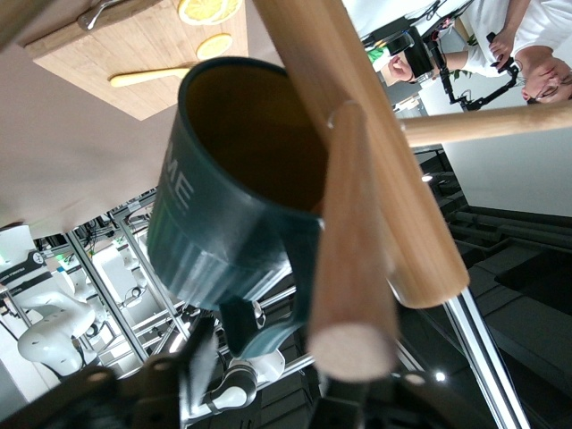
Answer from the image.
From the lens, the cup seen at x=228, y=178 is about 106 millimetres away.
The 3D distance between the point at x=130, y=101 and the point at x=54, y=327 comes to 797 millimetres.
From the lens, the point at x=154, y=414 is about 86 millimetres away.
Given the point at x=381, y=89 and the point at x=54, y=327, the farther one from the lens is the point at x=54, y=327.
Looking at the point at x=443, y=396 and the point at x=130, y=101, the one further back is the point at x=130, y=101.
The distance between the lens and the point at x=139, y=61 is 452 millimetres.
The actual distance between the cup seen at x=228, y=178 and the point at x=161, y=128 is close to 796 millimetres.
Measured from the camera, the point at x=161, y=128 is 821 millimetres away.
